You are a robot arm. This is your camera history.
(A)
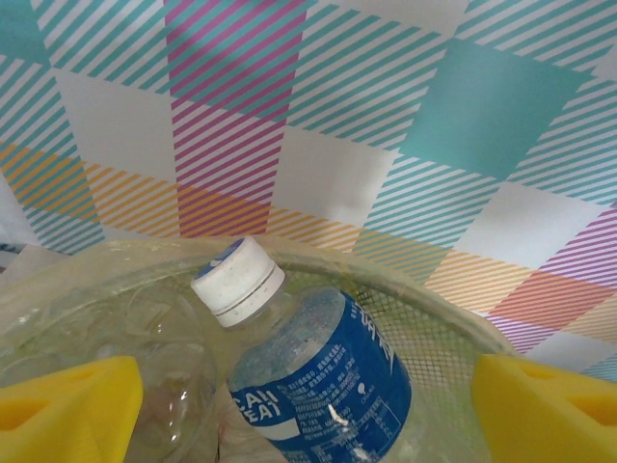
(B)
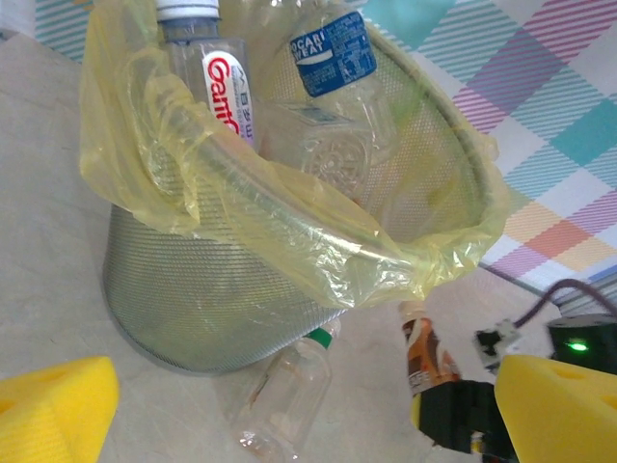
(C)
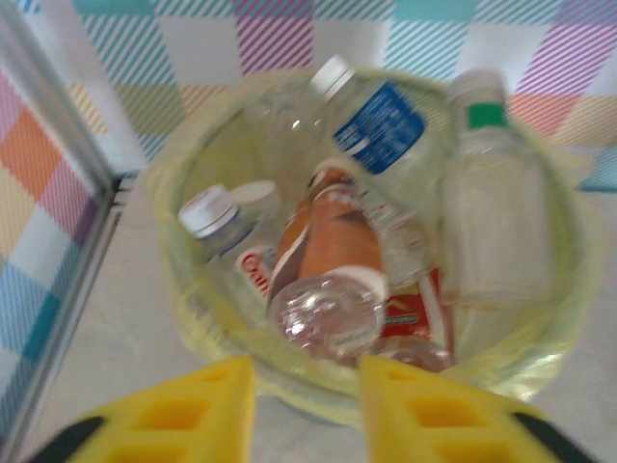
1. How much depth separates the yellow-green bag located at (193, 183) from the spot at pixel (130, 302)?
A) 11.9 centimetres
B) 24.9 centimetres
B) 24.9 centimetres
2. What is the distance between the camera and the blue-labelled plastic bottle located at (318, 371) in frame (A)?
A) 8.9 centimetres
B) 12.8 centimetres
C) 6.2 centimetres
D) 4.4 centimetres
B) 12.8 centimetres
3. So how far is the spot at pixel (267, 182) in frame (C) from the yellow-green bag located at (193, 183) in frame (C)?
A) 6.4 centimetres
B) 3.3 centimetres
A) 6.4 centimetres
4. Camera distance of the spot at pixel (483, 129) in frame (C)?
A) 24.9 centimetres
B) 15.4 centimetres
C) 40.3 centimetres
A) 24.9 centimetres
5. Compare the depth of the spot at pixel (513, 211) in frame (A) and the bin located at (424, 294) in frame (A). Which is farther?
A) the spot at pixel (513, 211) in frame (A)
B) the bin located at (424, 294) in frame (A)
A) the spot at pixel (513, 211) in frame (A)
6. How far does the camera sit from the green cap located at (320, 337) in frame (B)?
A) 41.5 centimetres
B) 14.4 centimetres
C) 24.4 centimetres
A) 41.5 centimetres
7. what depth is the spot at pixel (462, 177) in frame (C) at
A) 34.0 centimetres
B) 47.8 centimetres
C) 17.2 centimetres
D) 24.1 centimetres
D) 24.1 centimetres
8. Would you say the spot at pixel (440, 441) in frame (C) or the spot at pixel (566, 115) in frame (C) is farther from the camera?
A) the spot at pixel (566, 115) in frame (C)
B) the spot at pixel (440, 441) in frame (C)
A) the spot at pixel (566, 115) in frame (C)
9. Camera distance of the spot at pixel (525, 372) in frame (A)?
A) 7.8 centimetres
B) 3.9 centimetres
A) 7.8 centimetres
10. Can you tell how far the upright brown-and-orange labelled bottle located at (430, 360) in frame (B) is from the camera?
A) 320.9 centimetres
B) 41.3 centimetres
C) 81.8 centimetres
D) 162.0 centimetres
B) 41.3 centimetres
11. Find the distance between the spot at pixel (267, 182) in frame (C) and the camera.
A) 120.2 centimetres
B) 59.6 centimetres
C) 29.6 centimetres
C) 29.6 centimetres
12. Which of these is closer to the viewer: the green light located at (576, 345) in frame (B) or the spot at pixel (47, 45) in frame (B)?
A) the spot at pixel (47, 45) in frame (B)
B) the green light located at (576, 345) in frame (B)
B) the green light located at (576, 345) in frame (B)
